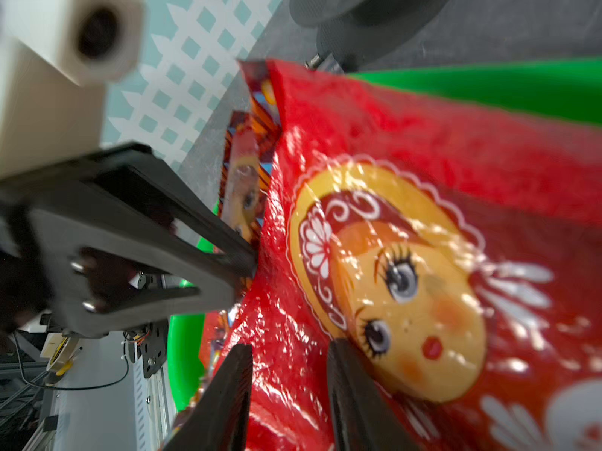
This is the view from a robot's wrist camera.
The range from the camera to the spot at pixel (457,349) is 0.071m.
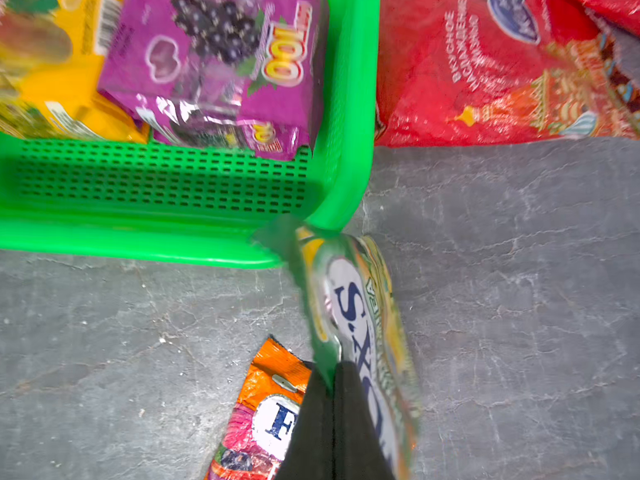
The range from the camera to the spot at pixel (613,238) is 0.240m.
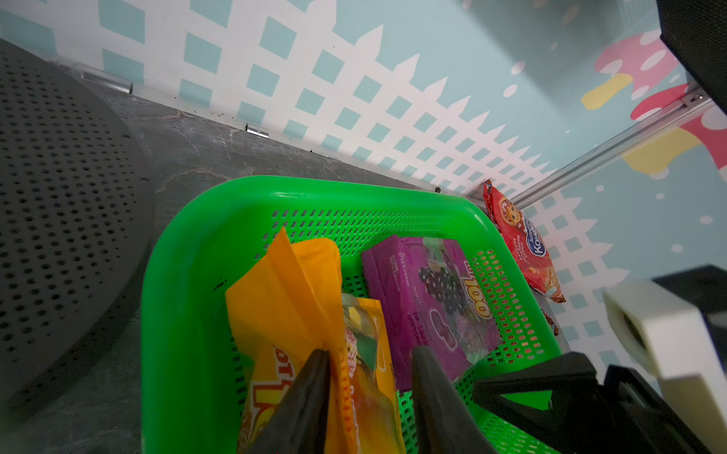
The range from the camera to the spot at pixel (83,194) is 0.133m.
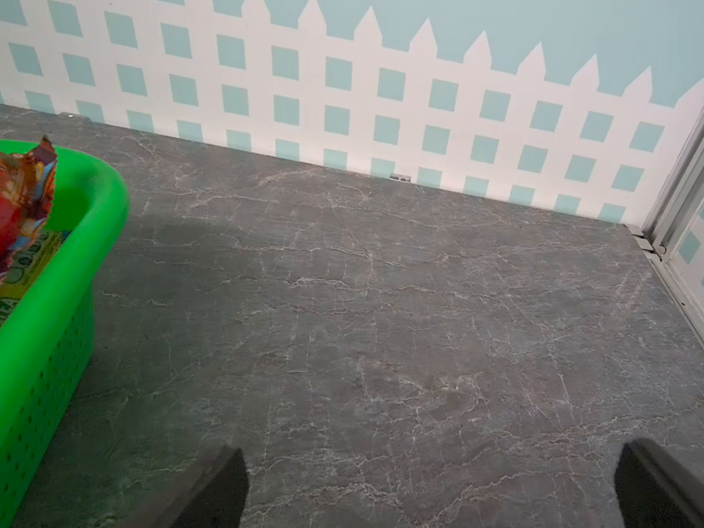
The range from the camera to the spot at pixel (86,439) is 0.230m.
